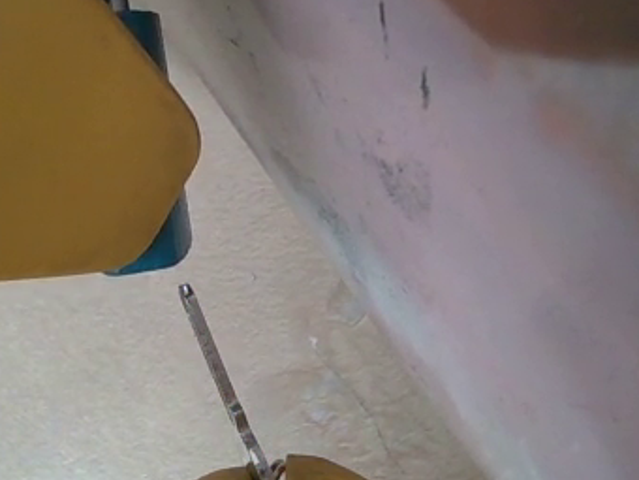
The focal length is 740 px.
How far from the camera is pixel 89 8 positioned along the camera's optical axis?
0.054 meters

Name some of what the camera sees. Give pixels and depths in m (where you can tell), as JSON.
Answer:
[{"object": "key", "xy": [217, 375]}, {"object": "pink tin", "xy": [574, 164]}, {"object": "padlock", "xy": [160, 236], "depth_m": 0.073}]

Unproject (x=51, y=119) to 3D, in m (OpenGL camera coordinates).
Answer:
(-0.021, 0.009, -0.055)

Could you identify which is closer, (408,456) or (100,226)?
(100,226)

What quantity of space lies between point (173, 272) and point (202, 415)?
3.4 centimetres

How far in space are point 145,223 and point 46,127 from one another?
16 millimetres

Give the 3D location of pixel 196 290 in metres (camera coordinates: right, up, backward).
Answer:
(-0.029, -0.012, -0.170)

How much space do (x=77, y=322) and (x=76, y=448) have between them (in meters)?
0.030

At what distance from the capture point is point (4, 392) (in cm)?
17.7

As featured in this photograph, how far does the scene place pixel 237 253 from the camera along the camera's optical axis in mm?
170

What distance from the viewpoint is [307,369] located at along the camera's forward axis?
15.8 cm

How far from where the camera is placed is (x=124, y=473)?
0.162 metres

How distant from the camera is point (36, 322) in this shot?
0.589 feet

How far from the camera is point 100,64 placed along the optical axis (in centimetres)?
5.7

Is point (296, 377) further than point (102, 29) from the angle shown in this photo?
Yes

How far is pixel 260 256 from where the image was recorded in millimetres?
168

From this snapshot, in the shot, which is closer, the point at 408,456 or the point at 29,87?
the point at 29,87

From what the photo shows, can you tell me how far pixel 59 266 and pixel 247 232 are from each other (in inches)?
4.21
